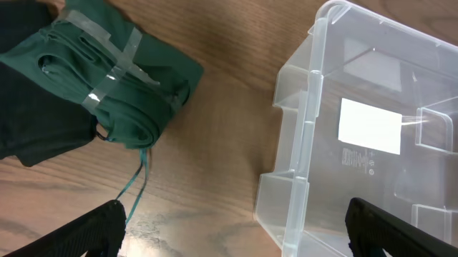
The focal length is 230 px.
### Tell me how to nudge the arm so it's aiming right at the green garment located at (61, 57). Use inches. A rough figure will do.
6 in left; 1 in up

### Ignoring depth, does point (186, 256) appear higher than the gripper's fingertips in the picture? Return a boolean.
false

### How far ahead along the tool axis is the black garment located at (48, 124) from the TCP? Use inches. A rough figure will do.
6 in

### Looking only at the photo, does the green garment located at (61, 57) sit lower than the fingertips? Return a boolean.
false

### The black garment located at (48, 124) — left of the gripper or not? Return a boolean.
true

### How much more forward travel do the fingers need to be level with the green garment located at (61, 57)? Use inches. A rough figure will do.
6 in

